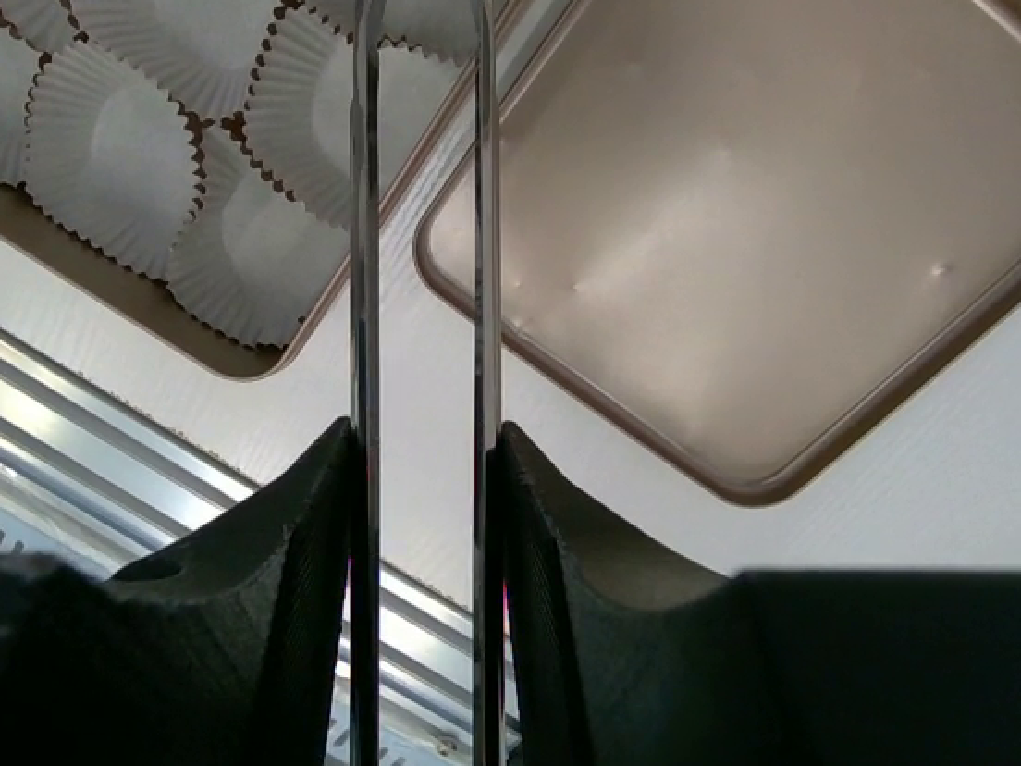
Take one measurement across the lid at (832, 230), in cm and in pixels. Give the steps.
True size ≈ 18.3 cm
Edge pixels: (562, 41), (979, 333)
Size in the image = √((979 − 562)² + (333 − 41)²) = 509 px
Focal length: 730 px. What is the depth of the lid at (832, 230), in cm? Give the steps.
Distance = focal length × true size / size in the image = 730 × 18.3 / 509 = 26.2 cm
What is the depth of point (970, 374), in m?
0.269
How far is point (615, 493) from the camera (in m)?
0.309
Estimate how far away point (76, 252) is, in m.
0.255
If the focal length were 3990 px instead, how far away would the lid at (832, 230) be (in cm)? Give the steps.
Distance = focal length × true size / size in the image = 3990 × 18.3 / 509 = 143.5 cm
